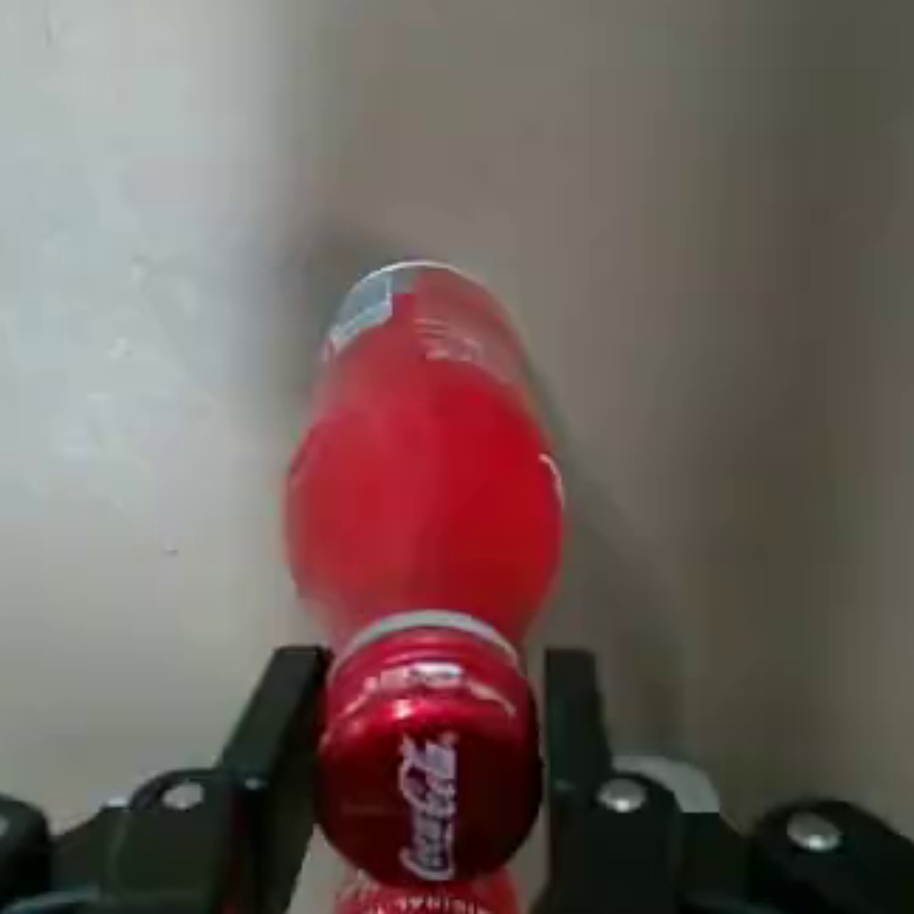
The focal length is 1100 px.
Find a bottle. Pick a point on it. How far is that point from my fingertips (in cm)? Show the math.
Where the fingertips would meet: pixel (440, 709), depth ≈ 15.6 cm
Bottle: pixel (421, 480), depth ≈ 18.3 cm
Ahead = object depth − fingertip depth = 18.3 − 15.6 = 2.7 cm
Right of the fingertips ≈ -0.5 cm
Down from the fingertips ≈ -3.0 cm
Distance = √(ahead² + right² + down²) = √(2.7² + (-0.5)² + (-3.0)²) = 4.1 cm
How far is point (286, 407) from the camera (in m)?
0.308
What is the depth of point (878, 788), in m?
0.356
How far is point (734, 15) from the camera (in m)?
0.282
